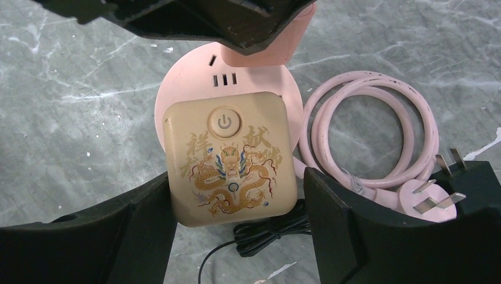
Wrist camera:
Which of these two is further from the camera: the pink wall plug near (413, 201), the cream cube adapter near (228, 145)?
[A] the pink wall plug
[B] the cream cube adapter
-> [A] the pink wall plug
How much jaw opening does the cream cube adapter near (228, 145) require?
[A] 3.7 in
[B] 2.2 in
-> [B] 2.2 in
